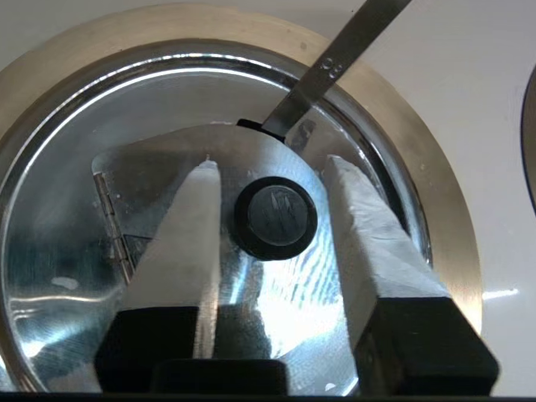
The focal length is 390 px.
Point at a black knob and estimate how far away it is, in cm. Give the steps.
Position in the image: (275, 216)
Opposite edges: (233, 218), (317, 218)
Apparent size = 317 - 233 = 84 px
Actual size ≈ 4.3 cm
Distance from the camera = focal length · actual size / apparent size = 390 · 4.3 / 84 = 20.0 cm
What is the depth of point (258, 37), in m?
0.253
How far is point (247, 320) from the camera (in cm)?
19.8
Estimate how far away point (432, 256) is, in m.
0.217
